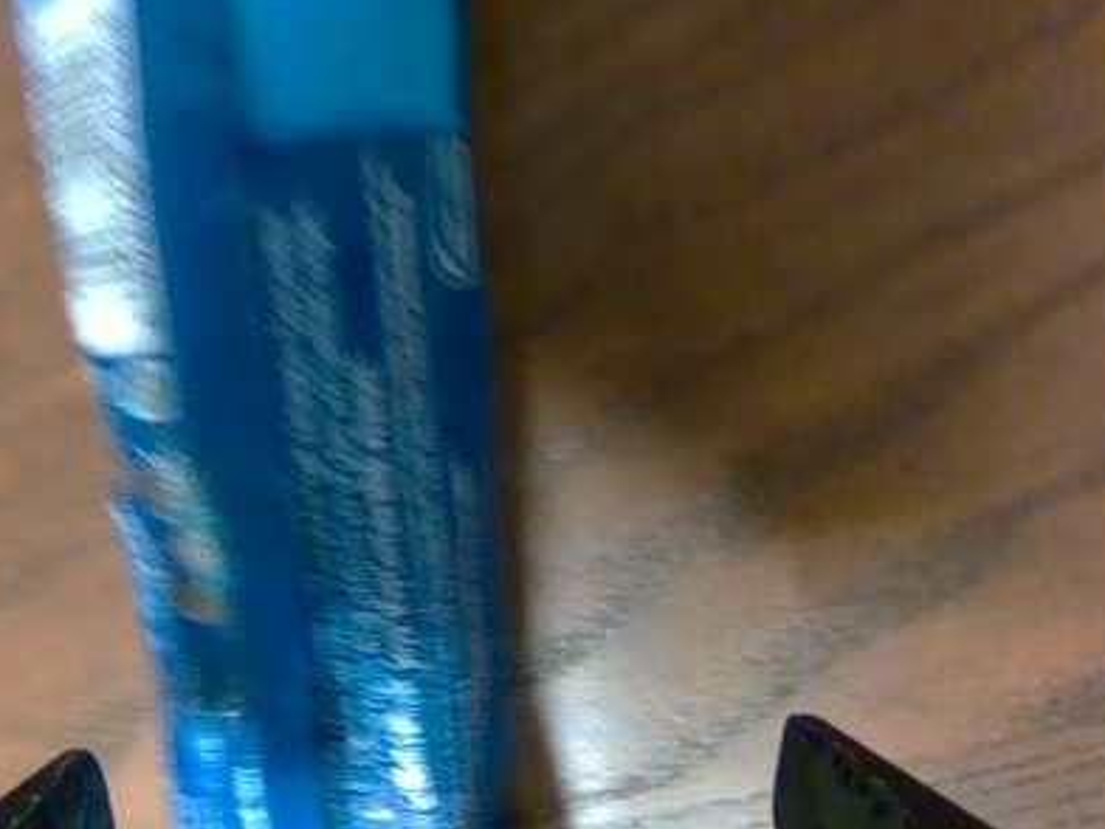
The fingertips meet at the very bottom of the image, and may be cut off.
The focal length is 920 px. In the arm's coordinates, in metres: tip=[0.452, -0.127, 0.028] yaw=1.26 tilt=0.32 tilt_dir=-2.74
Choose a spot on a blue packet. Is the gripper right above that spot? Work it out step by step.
Blue packet: pixel (246, 100)
Where the gripper would land: (470, 683)
Offset right in the picture ~ -0.016 m
Offset up in the picture ~ 0.070 m
Picture right, in the arm's axes = (cos(yaw), sin(yaw)) = (cos(1.26), sin(1.26)) = (0.306, 0.952)
Picture up, in the arm's axes = (-sin(yaw), cos(yaw)) = (-0.952, 0.306)
Move = offset right * picture right + offset up * picture up = -0.016 * (0.306, 0.952) + 0.070 * (-0.952, 0.306) = (-0.072, 0.006) m
New position = tip + move = (0.452, -0.127) + (-0.072, 0.006) = (0.380, -0.121) m
Length of the move = sqrt((-0.072)**2 + 0.006**2) = 0.072 m
Lined up (within 0.02 m)? 0.072 >= 0.02, so no
